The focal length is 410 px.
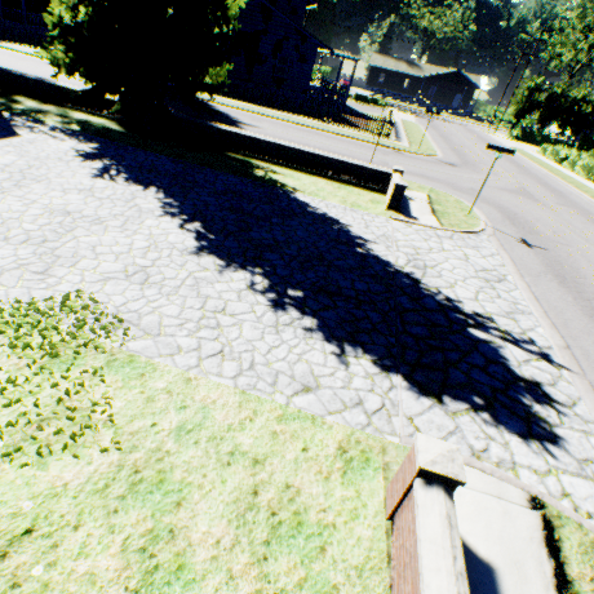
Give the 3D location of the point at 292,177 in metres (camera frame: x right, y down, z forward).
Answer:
(-0.24, -4.50, 15.98)

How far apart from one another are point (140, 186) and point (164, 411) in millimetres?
8345

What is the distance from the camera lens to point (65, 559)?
10.7 ft

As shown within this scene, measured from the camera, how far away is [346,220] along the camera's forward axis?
13.1 m

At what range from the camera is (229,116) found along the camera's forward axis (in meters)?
24.7

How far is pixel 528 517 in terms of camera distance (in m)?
4.90

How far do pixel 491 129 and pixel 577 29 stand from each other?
18.2m

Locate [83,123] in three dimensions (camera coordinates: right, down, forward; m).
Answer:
(-8.44, -6.82, 15.85)

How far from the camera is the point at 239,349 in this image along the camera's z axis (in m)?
6.32

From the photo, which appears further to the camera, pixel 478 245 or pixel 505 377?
pixel 478 245

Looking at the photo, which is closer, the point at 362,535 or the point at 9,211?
the point at 362,535

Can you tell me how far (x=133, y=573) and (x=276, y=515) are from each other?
1457 mm

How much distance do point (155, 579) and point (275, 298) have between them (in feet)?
17.1

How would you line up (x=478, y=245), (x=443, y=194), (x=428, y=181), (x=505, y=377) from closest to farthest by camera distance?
1. (x=505, y=377)
2. (x=478, y=245)
3. (x=443, y=194)
4. (x=428, y=181)

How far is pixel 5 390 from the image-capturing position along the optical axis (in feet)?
14.8

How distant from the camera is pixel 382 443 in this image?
17.7 feet

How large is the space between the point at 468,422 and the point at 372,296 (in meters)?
3.51

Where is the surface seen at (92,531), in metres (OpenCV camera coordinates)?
(-1.87, 2.14, 3.51)

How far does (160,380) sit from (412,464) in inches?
127

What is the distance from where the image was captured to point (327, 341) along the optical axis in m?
7.11

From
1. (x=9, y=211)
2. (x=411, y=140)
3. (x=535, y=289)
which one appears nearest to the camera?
(x=9, y=211)

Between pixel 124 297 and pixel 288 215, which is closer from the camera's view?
pixel 124 297

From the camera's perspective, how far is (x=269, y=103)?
3434 cm
